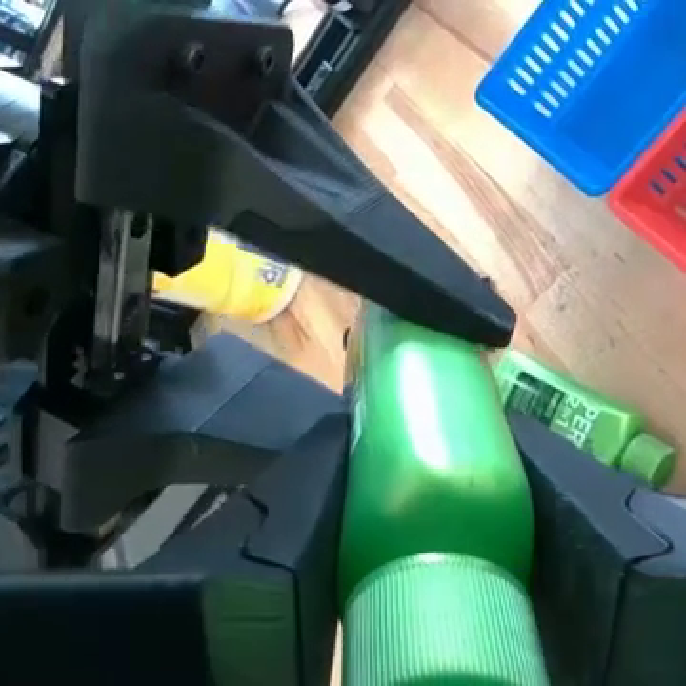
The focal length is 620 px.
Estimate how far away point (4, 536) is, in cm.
14.3
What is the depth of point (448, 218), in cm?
41.7
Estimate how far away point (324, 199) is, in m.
0.107
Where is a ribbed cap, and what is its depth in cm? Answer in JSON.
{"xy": [444, 625], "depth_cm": 6.1}
